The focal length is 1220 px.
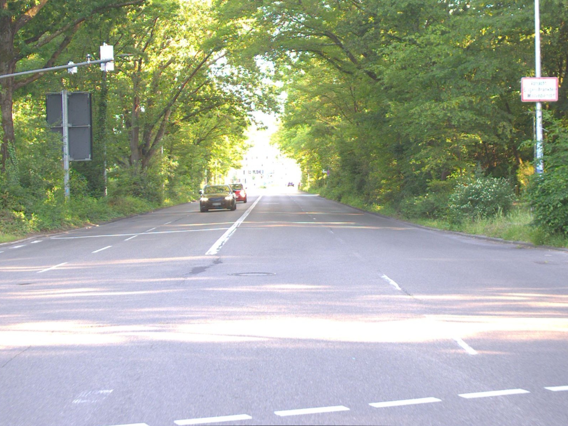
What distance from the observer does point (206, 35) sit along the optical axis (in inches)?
3022

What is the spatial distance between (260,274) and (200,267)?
7.44ft

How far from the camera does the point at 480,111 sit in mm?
39977

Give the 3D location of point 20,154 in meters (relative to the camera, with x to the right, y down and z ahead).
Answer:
(-9.56, -2.10, 44.04)

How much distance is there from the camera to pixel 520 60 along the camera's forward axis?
41945 millimetres

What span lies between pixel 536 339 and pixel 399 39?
39.1 meters

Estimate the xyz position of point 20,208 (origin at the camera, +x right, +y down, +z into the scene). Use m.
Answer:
(-8.79, -0.14, 40.49)

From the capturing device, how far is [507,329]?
12672 millimetres

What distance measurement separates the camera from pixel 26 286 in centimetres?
1905

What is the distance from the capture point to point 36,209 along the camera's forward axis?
42.3 meters

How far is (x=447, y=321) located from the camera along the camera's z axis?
1339cm

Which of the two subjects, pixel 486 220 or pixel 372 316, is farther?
pixel 486 220

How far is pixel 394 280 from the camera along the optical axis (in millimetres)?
18459

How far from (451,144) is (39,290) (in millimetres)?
34399

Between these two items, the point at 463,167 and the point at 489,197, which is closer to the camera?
the point at 489,197

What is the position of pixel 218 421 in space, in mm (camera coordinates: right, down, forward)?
(-436, 1378, 8114)

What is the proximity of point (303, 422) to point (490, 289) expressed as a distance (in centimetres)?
946

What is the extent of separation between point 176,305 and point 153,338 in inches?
118

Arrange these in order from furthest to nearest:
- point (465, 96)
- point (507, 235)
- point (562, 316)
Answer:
point (465, 96) > point (507, 235) > point (562, 316)

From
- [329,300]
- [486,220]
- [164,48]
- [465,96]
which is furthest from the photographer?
[164,48]

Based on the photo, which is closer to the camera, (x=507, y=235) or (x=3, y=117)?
(x=507, y=235)

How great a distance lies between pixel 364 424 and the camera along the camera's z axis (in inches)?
312

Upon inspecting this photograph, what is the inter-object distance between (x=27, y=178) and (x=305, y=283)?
90.8ft
